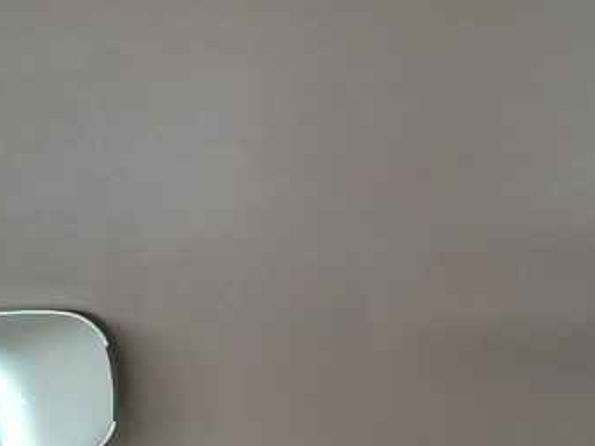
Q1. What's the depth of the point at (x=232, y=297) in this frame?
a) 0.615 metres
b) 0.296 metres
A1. a) 0.615 metres

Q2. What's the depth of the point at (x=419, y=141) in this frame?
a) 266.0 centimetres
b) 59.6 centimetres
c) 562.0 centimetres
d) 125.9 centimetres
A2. b) 59.6 centimetres

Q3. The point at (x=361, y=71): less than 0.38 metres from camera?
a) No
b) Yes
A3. a) No

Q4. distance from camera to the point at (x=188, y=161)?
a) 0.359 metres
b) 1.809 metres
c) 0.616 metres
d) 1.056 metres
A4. c) 0.616 metres

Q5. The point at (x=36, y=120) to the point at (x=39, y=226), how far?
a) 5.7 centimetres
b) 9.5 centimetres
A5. b) 9.5 centimetres

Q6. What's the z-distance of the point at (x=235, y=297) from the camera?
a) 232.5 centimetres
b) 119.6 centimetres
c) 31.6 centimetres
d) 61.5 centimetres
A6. d) 61.5 centimetres

